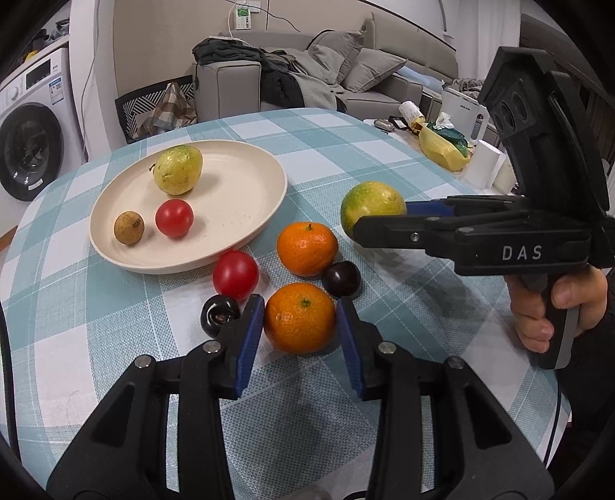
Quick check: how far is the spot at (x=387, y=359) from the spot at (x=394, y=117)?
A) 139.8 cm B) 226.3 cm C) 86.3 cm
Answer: C
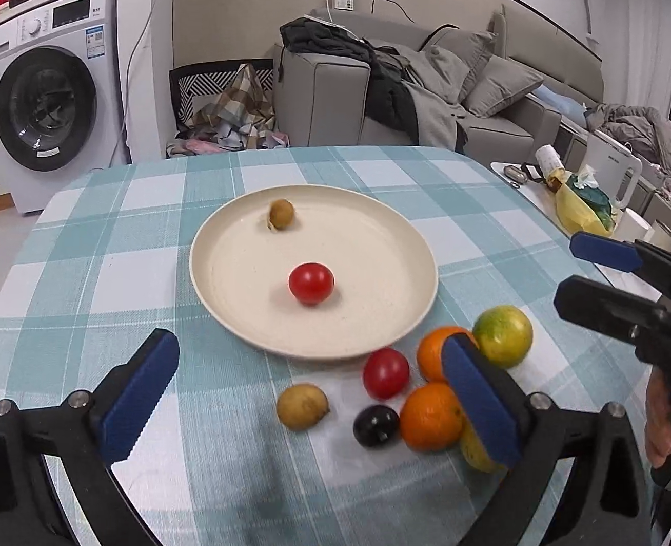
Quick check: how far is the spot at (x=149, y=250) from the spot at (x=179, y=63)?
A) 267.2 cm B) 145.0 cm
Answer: B
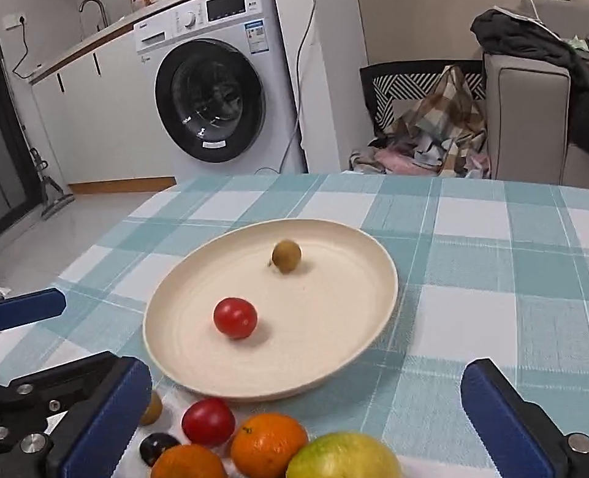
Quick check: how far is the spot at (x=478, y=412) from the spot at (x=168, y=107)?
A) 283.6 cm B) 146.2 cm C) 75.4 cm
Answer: B
